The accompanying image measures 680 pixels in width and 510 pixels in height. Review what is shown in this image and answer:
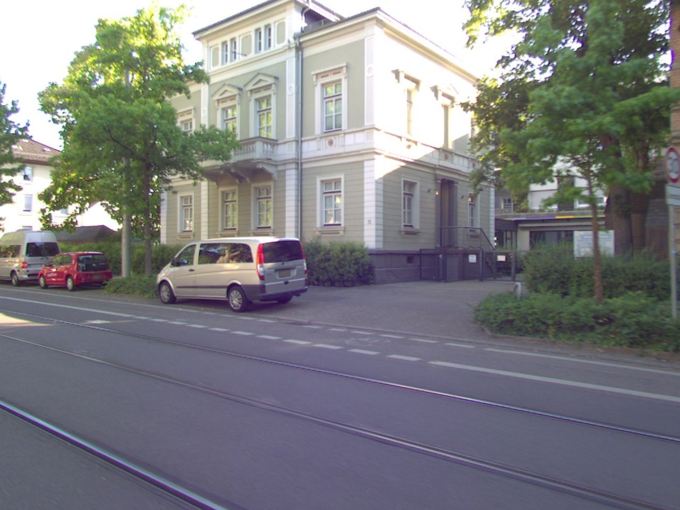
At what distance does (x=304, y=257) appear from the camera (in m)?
14.4

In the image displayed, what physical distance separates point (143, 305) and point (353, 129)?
9.66 m

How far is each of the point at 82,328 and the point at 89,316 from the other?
1975mm

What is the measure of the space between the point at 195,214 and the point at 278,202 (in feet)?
19.7

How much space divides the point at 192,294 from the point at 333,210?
299 inches

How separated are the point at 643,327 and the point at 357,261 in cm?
1073

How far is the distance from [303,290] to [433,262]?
9.93 m

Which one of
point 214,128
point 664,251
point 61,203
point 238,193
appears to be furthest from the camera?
point 61,203

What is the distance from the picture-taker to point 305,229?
70.1 ft

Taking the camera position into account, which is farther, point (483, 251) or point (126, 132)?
point (483, 251)

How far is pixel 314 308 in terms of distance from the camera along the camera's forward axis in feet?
45.1

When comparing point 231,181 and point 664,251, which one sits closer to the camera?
point 664,251

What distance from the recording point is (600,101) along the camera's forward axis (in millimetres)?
9326

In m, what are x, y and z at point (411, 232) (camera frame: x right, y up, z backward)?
(2.85, 0.90, -21.32)

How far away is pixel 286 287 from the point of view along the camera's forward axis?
45.0 ft

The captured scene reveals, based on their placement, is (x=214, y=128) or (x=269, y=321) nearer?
(x=269, y=321)

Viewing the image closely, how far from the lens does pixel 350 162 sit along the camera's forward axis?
19969mm

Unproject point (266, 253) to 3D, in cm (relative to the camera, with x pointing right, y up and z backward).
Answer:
(-186, 4, -1334)

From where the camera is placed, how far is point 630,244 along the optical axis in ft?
52.3

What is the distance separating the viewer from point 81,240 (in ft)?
108

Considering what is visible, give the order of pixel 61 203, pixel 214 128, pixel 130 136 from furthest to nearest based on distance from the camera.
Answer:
pixel 61 203, pixel 214 128, pixel 130 136

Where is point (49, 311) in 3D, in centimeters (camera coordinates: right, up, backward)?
(-741, -139, -1334)

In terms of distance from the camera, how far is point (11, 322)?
10880 mm
